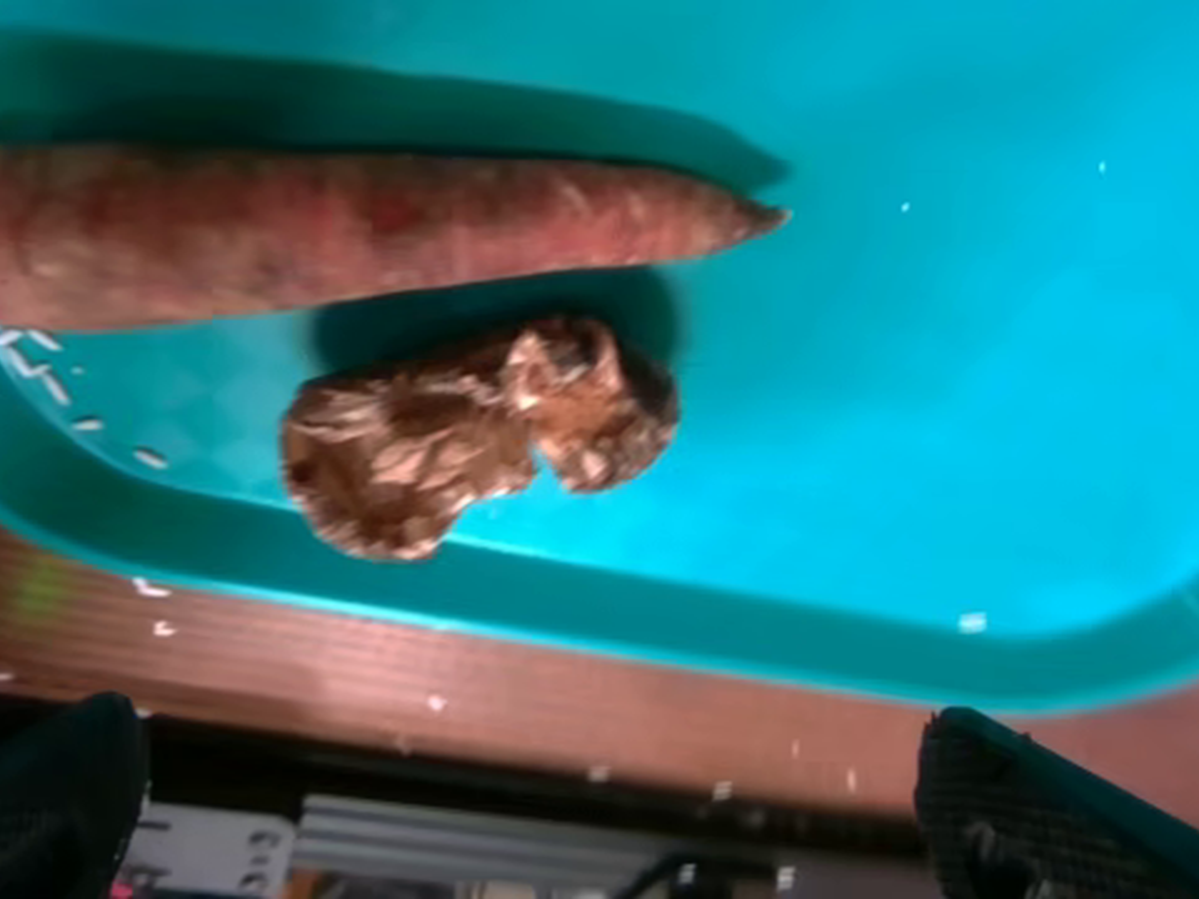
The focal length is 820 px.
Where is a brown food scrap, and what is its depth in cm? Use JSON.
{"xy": [413, 435], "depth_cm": 13.5}
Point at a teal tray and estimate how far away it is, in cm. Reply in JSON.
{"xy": [972, 510], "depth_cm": 18.1}
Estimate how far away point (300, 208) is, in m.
0.11
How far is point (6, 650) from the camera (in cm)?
22.6
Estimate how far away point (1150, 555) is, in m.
0.19
